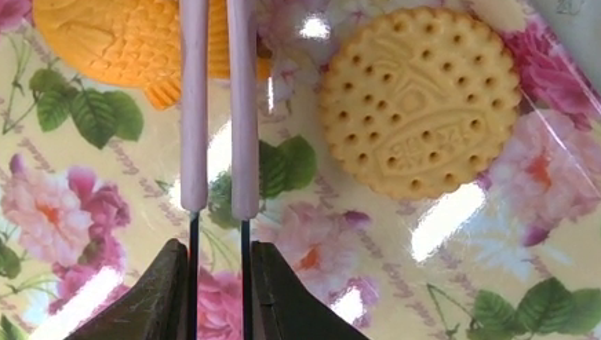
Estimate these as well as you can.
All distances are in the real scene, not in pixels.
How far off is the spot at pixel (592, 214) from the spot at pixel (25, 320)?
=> 17.9 centimetres.
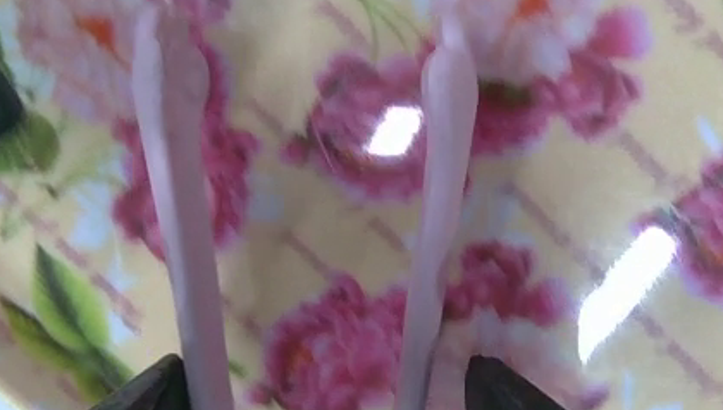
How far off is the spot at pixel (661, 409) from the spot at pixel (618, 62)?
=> 7.0 centimetres.
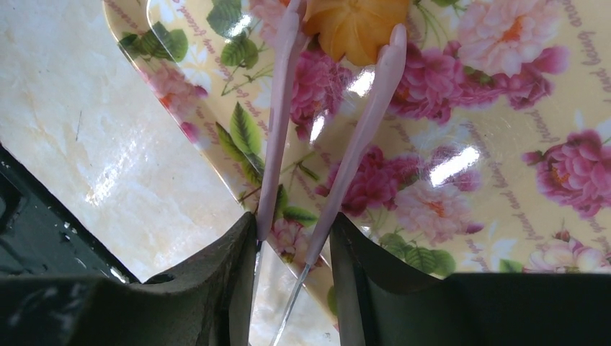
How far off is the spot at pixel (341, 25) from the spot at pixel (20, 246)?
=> 27.2 centimetres.
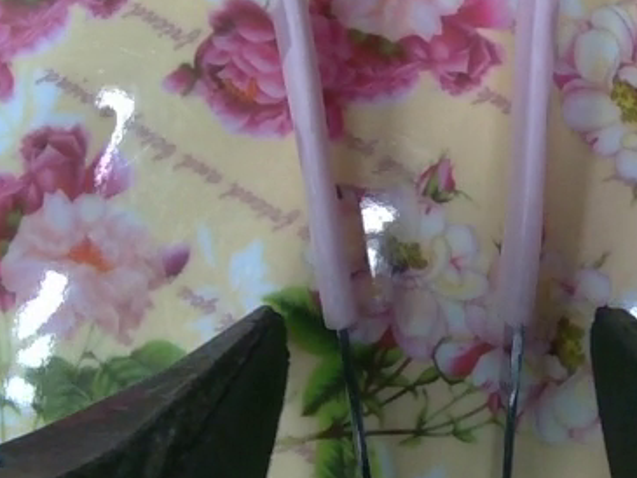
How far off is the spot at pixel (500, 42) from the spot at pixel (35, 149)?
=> 9.9 centimetres.
